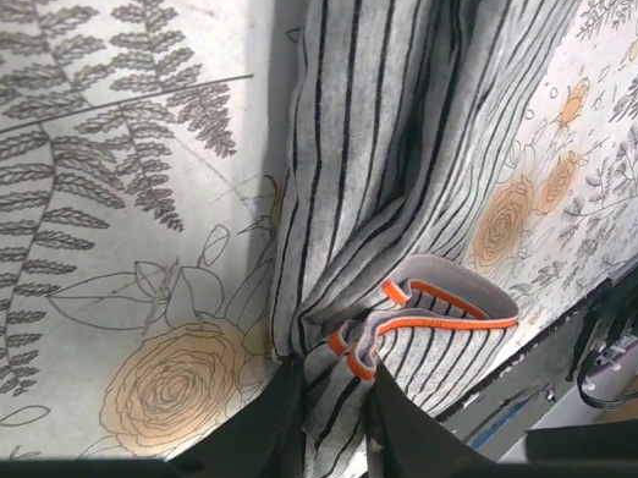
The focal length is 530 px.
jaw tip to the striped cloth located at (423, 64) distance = 3.1 in
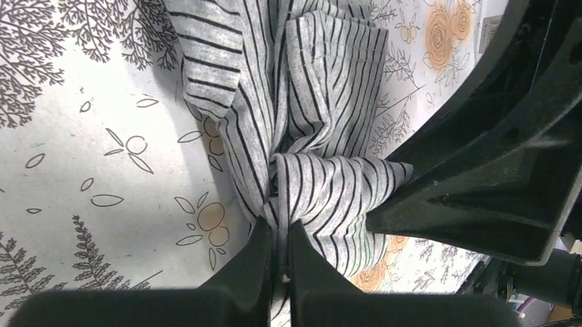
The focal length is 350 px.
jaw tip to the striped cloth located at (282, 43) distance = 2.8 in
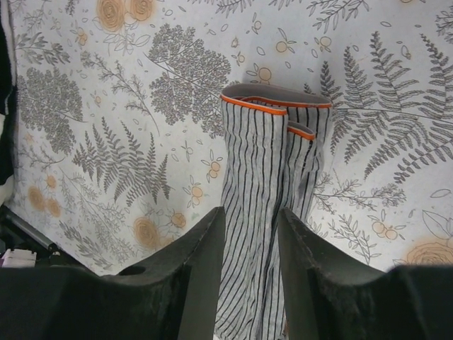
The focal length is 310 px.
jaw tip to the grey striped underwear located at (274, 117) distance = 2.9 in
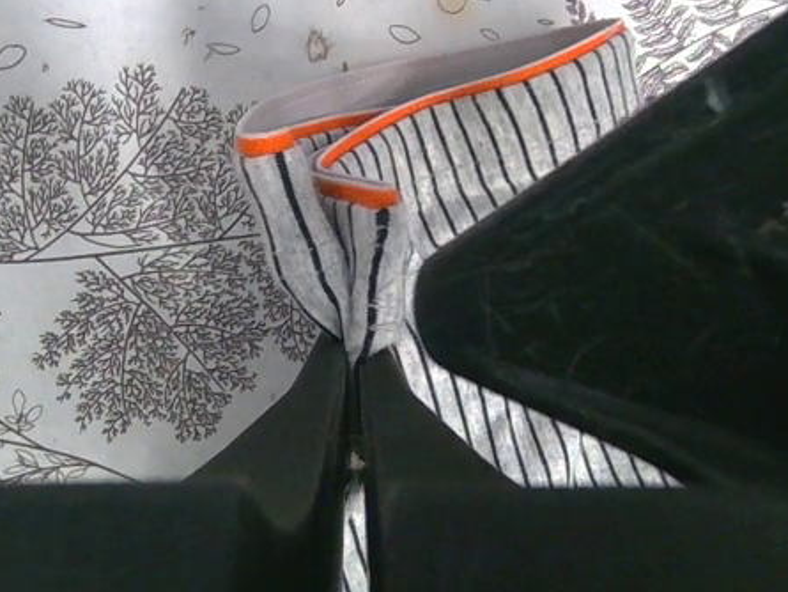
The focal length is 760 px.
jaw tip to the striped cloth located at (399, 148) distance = 2.0 in
